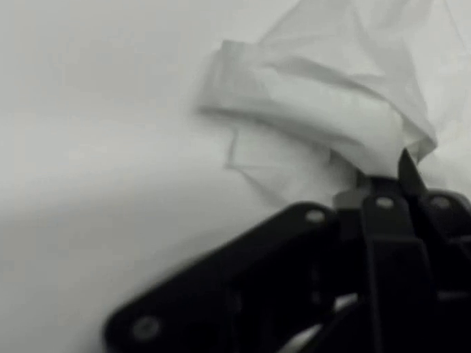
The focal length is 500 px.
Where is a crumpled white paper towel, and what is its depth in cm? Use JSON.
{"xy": [341, 63], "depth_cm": 15.8}
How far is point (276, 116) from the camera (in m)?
0.160
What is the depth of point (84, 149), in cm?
15.6
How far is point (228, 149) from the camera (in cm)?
16.9
